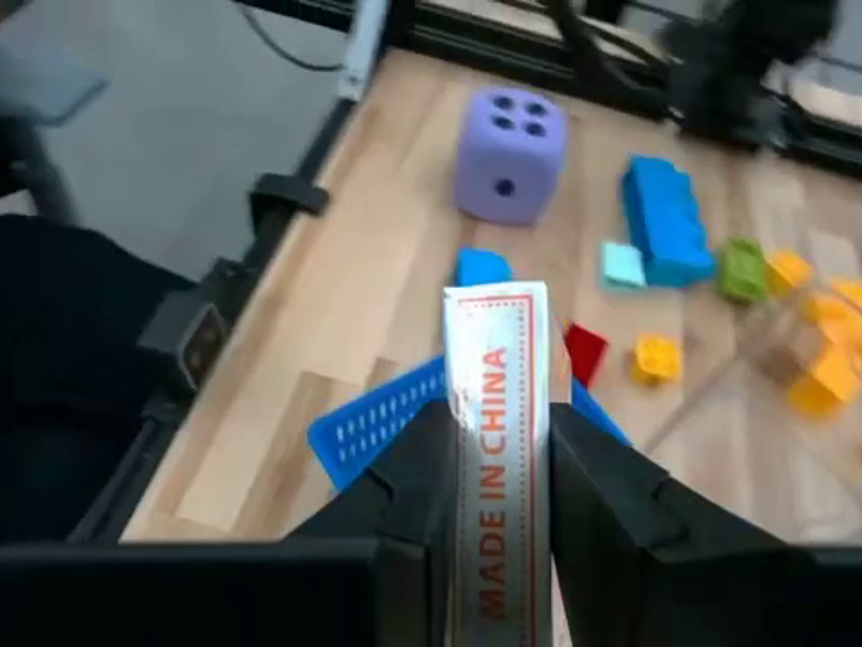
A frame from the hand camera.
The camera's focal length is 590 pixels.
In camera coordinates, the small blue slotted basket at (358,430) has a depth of 13 inches.
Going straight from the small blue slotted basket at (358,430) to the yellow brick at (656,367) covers 9 inches.
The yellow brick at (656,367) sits 16 inches from the camera.
